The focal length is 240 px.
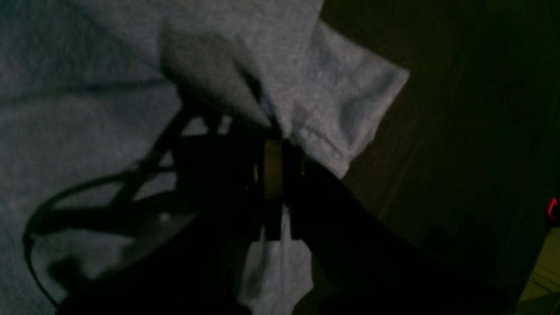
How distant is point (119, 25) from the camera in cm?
10.9

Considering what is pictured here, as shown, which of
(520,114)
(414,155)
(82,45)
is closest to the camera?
(82,45)

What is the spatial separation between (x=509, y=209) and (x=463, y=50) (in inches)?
11.41

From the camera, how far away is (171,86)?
12.3cm

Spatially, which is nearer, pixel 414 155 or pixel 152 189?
pixel 152 189

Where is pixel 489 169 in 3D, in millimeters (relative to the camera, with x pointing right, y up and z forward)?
(285, -17, 324)

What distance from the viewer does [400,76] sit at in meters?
0.196

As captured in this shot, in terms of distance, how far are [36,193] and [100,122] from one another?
0.040 meters

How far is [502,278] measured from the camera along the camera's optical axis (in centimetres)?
41.4

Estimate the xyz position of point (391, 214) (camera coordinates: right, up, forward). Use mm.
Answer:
(108, -55, 233)

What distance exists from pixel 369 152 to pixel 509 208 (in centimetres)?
35.0

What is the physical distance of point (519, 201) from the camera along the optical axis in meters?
0.397

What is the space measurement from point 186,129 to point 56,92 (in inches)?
2.15

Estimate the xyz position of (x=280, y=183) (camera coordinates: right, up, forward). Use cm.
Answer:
(0.0, -1.0, 9.4)

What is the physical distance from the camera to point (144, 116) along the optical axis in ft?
0.390

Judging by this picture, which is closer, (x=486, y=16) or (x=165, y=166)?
(x=165, y=166)

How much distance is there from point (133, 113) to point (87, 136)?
0.022m

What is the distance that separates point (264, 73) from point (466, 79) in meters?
0.251

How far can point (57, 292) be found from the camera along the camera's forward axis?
112 millimetres

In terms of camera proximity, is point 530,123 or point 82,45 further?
point 530,123

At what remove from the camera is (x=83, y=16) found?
10.3 centimetres

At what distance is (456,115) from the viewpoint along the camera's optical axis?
265mm

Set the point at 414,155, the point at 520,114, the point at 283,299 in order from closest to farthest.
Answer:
the point at 283,299 → the point at 414,155 → the point at 520,114
